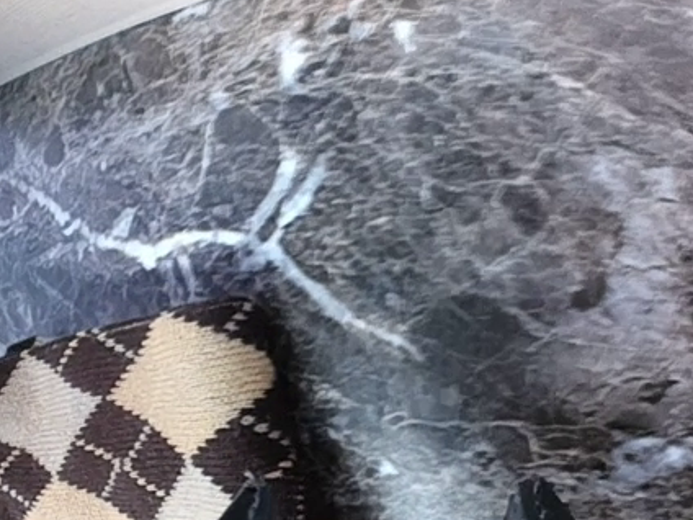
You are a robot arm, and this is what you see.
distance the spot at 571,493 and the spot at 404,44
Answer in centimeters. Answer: Just about 10.0 cm.
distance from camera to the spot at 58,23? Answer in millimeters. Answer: I'd say 164 mm.
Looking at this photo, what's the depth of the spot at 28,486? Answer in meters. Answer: The depth is 0.144 m.
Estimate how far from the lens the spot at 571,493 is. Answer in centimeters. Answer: About 9.5 cm.
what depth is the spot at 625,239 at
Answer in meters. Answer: The spot at 625,239 sits about 0.093 m away.
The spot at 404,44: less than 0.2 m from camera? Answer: Yes.
